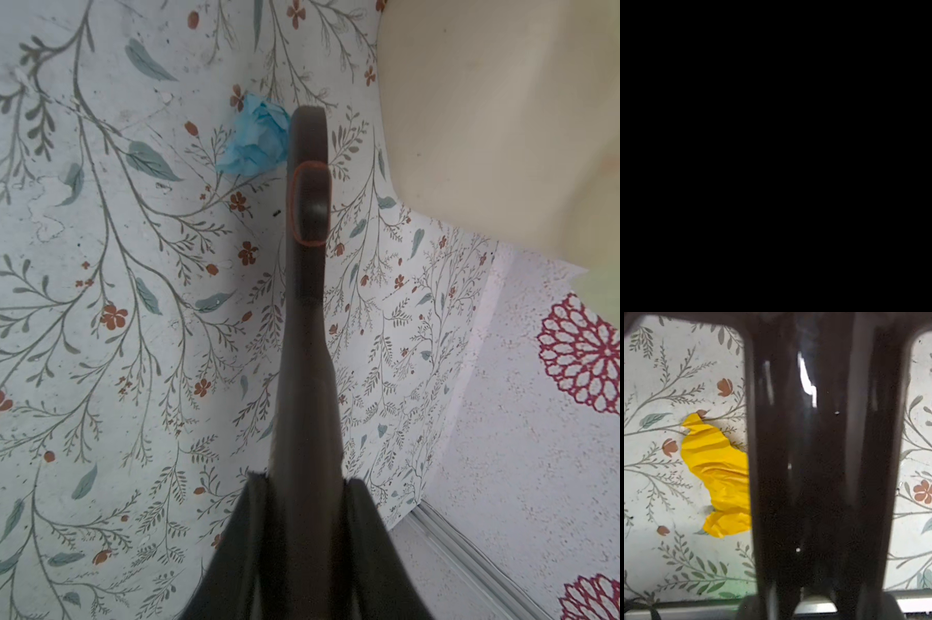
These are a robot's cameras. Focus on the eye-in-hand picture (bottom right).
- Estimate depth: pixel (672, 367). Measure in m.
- I'd say 0.276 m.
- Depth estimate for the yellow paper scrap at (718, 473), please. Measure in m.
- Roughly 0.270 m from the viewpoint.
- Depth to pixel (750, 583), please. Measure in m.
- Somewhere near 0.299 m.
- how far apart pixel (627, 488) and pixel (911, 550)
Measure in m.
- I get 0.210 m.
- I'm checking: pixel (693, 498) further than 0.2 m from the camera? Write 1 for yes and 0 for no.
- 1
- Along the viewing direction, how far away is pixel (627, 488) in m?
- The camera is 0.298 m from pixel (627, 488).
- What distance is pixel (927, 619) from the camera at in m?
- It's roughly 0.288 m from the lens.
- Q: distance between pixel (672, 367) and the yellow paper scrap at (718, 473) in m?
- Estimated: 0.079 m.
